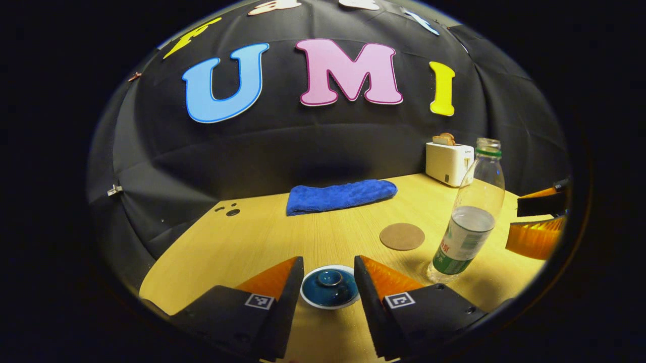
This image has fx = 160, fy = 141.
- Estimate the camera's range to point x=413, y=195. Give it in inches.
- I'd say 17.8 in.
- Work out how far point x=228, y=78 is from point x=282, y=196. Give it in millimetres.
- Somewhere around 533 mm.
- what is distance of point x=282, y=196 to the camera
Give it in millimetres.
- Looks like 596 mm.
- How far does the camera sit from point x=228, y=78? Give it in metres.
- Somewhere near 0.340 m.
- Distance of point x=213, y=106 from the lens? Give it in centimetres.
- The depth is 37.2 cm.
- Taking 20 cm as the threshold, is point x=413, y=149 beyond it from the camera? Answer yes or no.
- yes
